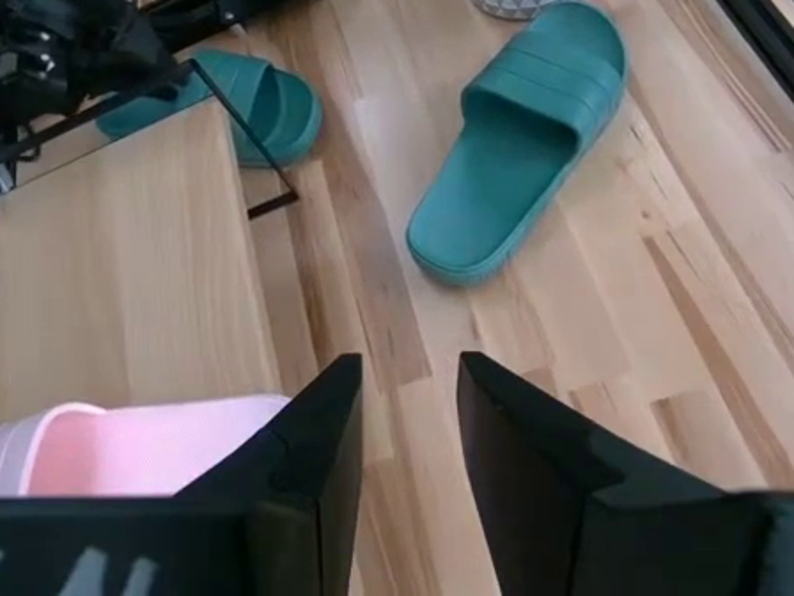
Scanning the photo from the right edge inward, does the pink slide at (80,451) show up earlier than the teal slide at (541,98)?
Answer:
No.
If the true camera distance of the teal slide at (541,98) were mistakenly recorded as the distance of the pink slide at (80,451), would the recorded value for the pink slide at (80,451) be too low or too high?
Answer:
Too high.
If the hand sits mid-frame, which side of it, left or right, has less room to spare because of the pink slide at (80,451)?
Answer:
Left.
If a point cloud filter discards everything beyond a cutoff distance, which of the pink slide at (80,451) or the teal slide at (541,98) could survive while the other is cut?
Answer:
The pink slide.
